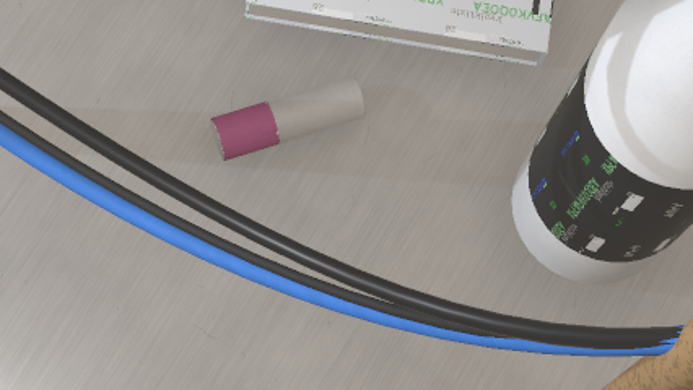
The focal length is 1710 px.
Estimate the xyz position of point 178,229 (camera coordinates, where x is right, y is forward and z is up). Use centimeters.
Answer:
(-6.2, 63.3, -1.3)

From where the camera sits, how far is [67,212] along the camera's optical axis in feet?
2.596

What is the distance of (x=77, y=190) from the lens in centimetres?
64.0

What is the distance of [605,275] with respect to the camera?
79.0 cm

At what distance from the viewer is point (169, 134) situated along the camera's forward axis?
807 mm

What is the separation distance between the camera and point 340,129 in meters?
0.816

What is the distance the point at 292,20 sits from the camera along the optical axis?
2.714ft

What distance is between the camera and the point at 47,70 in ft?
2.660

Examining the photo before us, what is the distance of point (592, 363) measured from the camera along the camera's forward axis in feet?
2.604

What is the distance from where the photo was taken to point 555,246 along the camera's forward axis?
776 millimetres
